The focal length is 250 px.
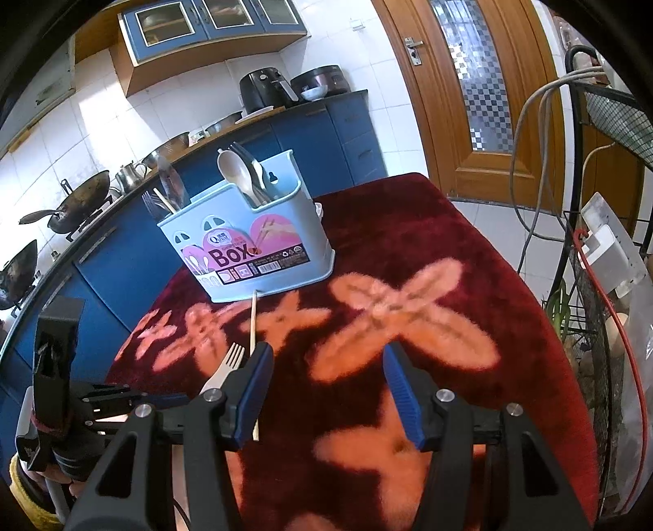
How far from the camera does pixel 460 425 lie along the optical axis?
60 mm

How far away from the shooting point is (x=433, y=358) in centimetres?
16.0

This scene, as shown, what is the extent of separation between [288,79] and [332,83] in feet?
1.74

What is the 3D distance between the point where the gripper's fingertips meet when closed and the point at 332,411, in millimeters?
59

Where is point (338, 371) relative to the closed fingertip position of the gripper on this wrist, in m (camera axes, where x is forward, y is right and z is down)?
(0.052, 0.007, 0.029)

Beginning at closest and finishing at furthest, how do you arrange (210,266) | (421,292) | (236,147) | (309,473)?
(309,473) → (421,292) → (236,147) → (210,266)

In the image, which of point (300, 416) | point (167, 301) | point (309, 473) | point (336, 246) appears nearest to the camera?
point (309, 473)

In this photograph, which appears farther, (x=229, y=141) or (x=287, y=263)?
(x=229, y=141)

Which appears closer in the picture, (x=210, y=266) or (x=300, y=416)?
(x=300, y=416)

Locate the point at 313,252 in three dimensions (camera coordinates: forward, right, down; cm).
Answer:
(27.3, -1.6, -3.4)

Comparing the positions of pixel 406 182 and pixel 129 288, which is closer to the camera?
pixel 406 182

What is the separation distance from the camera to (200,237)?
0.860 ft

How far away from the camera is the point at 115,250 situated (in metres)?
0.53

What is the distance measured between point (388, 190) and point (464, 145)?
1133mm

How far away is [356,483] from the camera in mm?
113

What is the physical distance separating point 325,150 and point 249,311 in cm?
105.5

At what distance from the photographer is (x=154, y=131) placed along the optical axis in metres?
0.85

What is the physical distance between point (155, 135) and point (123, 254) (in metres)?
0.77

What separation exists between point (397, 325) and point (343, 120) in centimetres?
130.1

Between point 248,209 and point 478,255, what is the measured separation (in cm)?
24.4

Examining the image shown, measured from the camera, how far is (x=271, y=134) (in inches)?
33.41

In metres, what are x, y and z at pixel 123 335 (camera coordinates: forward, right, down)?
(0.579, -0.635, 0.161)

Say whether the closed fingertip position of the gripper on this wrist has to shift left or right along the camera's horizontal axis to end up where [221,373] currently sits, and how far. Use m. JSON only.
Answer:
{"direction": "left", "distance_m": 0.102}

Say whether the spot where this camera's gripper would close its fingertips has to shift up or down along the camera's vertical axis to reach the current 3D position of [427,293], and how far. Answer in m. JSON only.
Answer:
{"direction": "up", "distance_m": 0.027}

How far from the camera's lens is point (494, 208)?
3.927 ft

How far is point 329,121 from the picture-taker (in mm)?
1062

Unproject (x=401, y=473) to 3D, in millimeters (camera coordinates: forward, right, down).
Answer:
(110, 43, 109)
